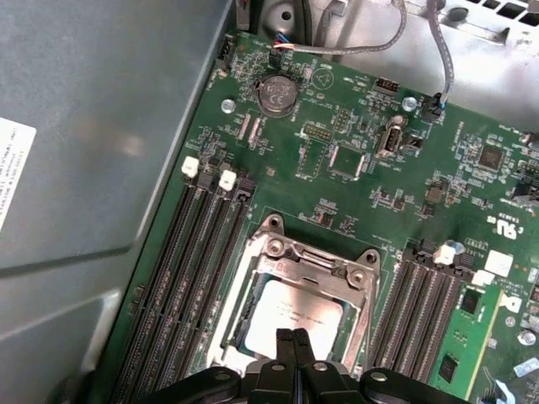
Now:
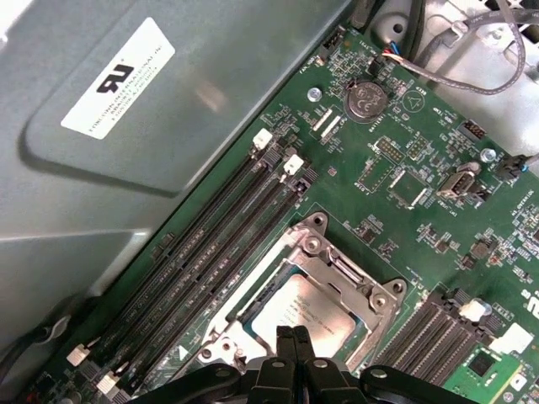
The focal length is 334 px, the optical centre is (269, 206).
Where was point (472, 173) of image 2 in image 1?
[398, 127]
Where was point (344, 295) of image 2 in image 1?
[322, 284]
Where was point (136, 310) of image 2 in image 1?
[133, 370]
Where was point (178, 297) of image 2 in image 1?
[168, 343]
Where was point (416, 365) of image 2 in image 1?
[414, 324]
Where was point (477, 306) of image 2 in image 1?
[447, 249]
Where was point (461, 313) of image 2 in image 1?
[435, 261]
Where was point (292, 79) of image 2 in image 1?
[202, 99]
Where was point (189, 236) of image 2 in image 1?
[157, 281]
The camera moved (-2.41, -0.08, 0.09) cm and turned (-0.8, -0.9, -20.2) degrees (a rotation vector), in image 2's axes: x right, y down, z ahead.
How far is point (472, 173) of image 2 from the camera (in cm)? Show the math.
Match in image 1: (398, 127)
Lens distortion: small
With the camera's turn undone = (398, 127) rotated by (0.8, 0.9, 20.2) degrees = (425, 172)
Parallax in x = 425 - 472 = -47 px
Pixels from centre = 425 - 269 = 156 px
Depth = (focal length · move right - pixels from centre · move ahead) / parallax = (334 · (-2.41) - 156 · 0.09) / (-47) = (-804.94 - 14.04) / (-47) = -818.98 / (-47) = 17.4 cm
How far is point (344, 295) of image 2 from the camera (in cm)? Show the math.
Match in image 1: (322, 284)
Lens distortion: small
With the camera's turn undone = (322, 284) rotated by (0.8, 0.9, 20.2) degrees = (298, 294)
Parallax in x = 298 - 344 = -46 px
Pixels from centre = 298 - 269 = 29 px
Depth = (focal length · move right - pixels from centre · move ahead) / parallax = (334 · (-2.41) - 29 · 0.09) / (-46) = (-804.94 - 2.61) / (-46) = -807.55 / (-46) = 17.6 cm
